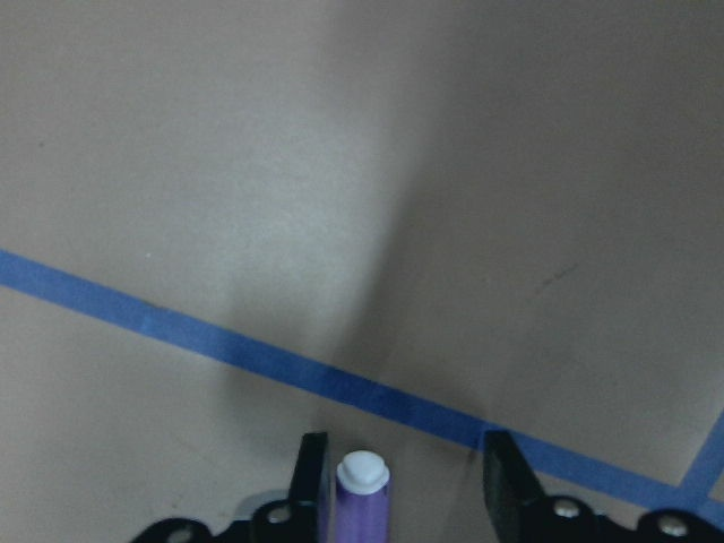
depth from camera for the point at [62, 93]
A: 5.2in B: 3.2in C: 2.0in
=> A
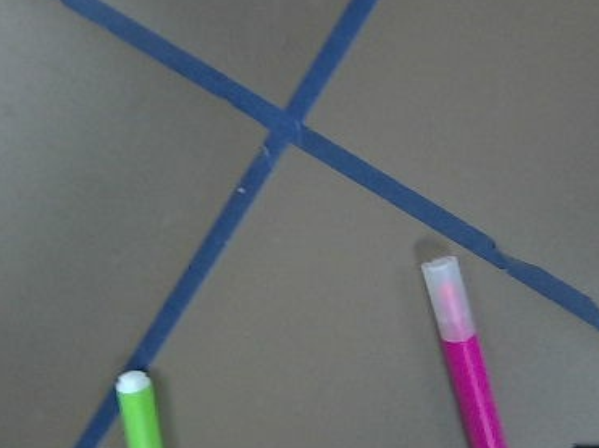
depth from camera for the point at [415, 374]
A: 7.5in B: 13.9in
=> B
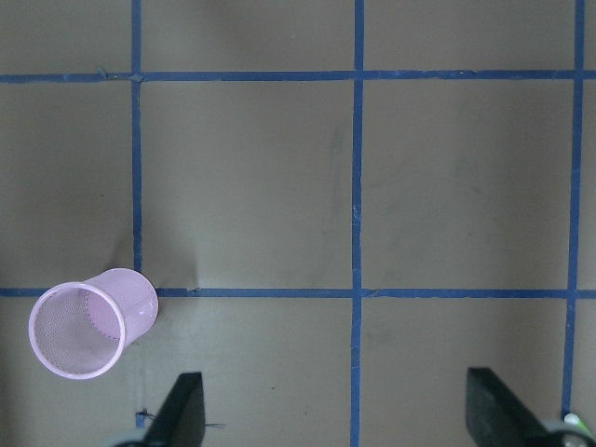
depth from camera for the point at [548, 94]
A: 32.5in B: 18.4in
=> B
